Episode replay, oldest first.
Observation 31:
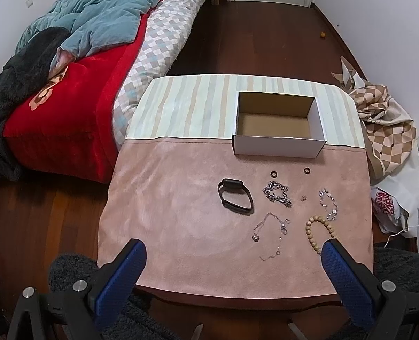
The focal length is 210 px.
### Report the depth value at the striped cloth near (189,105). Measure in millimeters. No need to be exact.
521mm

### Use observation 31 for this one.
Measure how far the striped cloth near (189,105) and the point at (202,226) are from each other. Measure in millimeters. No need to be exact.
299mm

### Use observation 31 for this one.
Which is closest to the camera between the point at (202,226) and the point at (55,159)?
The point at (202,226)

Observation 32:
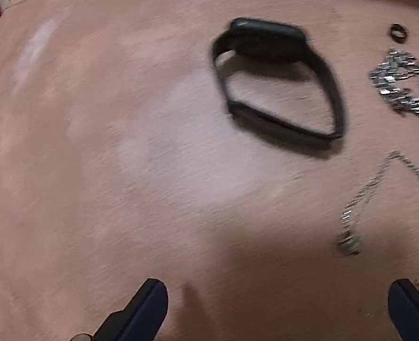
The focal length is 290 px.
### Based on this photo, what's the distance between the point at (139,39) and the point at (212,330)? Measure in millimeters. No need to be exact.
169mm

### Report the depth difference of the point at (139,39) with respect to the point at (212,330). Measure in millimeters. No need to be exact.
32mm

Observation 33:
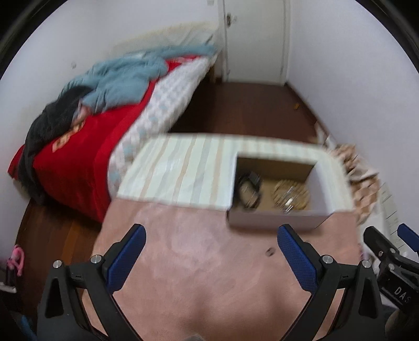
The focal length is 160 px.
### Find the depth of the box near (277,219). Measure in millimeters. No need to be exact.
237mm

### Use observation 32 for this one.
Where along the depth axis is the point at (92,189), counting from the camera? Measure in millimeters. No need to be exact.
152mm

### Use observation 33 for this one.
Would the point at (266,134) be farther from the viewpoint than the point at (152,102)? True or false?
True

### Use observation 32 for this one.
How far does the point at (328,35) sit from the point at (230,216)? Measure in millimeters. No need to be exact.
114mm

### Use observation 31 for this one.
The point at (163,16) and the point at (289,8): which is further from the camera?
The point at (289,8)

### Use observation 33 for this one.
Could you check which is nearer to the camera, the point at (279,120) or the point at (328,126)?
The point at (328,126)

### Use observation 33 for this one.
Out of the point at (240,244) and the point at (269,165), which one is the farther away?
The point at (269,165)

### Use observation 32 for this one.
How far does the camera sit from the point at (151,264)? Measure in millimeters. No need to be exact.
140mm

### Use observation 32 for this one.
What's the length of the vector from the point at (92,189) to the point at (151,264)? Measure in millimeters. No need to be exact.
52mm

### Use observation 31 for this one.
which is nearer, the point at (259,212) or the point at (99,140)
The point at (259,212)

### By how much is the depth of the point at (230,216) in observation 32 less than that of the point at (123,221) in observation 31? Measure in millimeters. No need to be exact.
271mm

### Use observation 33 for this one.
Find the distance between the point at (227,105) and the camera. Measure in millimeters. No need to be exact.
1484mm

